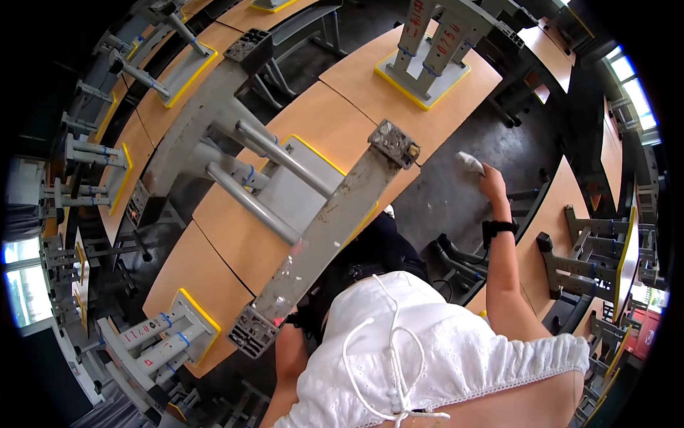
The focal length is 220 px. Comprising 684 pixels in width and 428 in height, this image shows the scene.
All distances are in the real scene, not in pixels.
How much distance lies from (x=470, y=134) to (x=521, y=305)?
1.482m

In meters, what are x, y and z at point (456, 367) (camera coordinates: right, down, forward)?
(0.113, 0.133, 0.155)

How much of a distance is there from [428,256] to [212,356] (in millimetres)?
1282

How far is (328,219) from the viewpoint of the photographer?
8.57 inches

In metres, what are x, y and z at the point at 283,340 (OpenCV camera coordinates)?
(-0.113, 0.236, 0.406)

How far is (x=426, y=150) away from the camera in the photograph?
2.056ft

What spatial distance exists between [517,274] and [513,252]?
0.052 metres

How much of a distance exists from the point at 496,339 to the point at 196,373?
1119 millimetres

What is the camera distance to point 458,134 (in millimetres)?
1274

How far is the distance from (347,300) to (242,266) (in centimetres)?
44.3

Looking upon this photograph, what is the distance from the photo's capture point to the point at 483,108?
3.990ft

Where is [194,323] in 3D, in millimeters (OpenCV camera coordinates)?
(-535, 359, 636)

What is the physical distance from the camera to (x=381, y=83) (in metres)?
0.598

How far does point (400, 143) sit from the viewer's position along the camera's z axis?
8.05 inches

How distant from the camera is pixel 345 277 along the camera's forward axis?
1.516 feet

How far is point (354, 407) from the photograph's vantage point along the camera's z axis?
15.9 centimetres

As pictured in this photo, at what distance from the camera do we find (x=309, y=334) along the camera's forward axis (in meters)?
0.502
